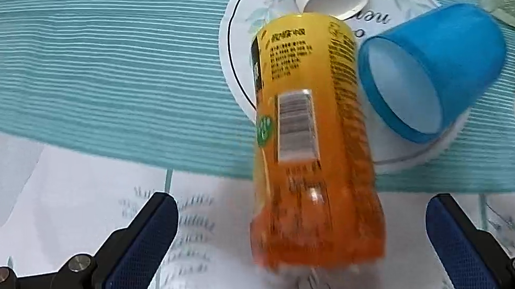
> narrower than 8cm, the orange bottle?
Yep
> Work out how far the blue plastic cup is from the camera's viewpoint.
~16.0cm
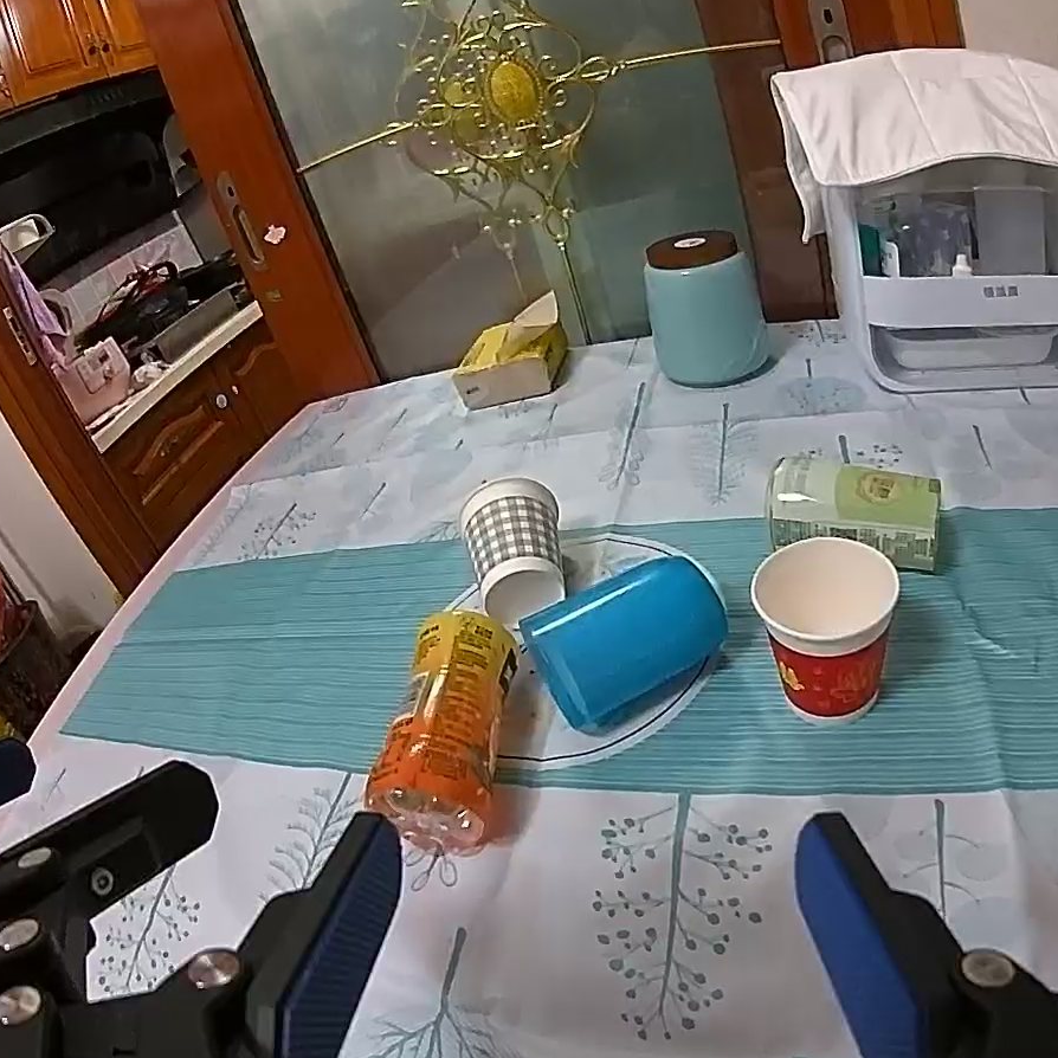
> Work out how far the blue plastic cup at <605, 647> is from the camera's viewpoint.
~37.4cm
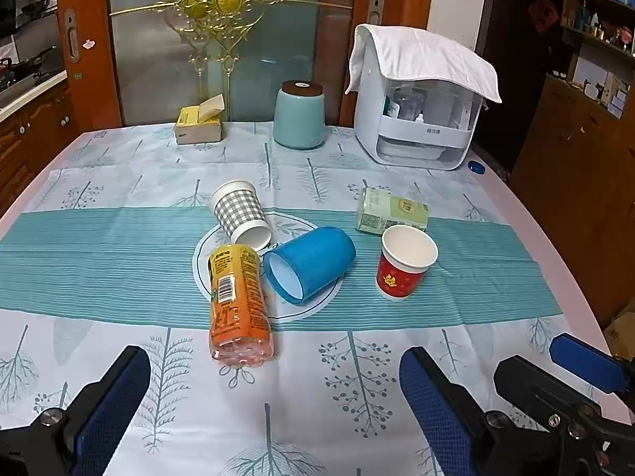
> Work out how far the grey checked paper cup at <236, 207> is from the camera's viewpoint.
~41.7cm
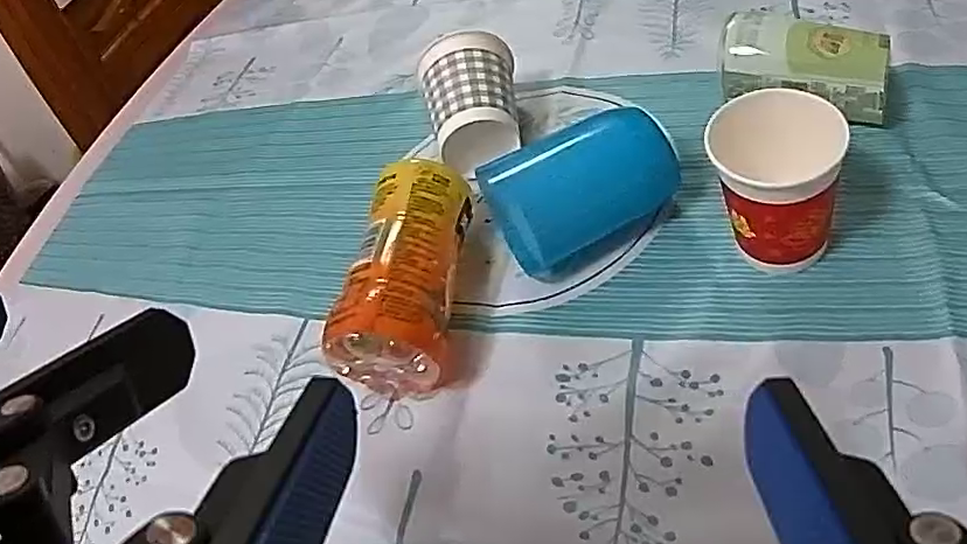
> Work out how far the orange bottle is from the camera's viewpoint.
~33.1cm
